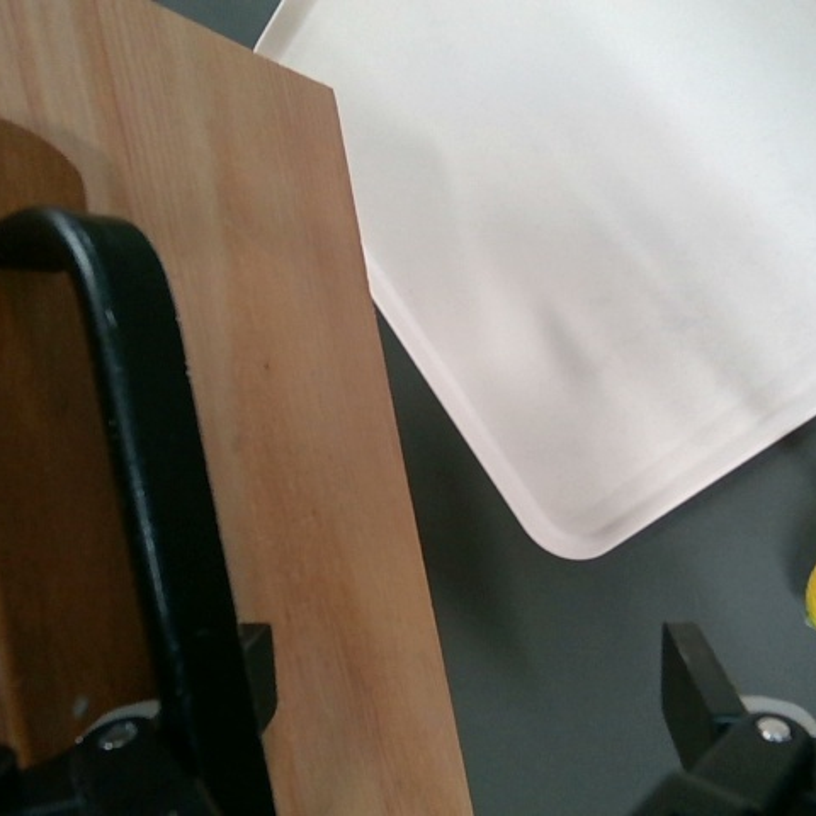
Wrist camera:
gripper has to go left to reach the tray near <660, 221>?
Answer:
No
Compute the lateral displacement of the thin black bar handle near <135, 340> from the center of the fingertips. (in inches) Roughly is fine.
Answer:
2 left
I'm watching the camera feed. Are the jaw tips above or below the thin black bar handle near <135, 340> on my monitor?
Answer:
Below
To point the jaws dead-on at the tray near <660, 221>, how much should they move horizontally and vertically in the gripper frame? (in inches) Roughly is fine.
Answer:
3 right, 5 up
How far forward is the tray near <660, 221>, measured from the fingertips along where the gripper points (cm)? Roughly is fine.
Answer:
17
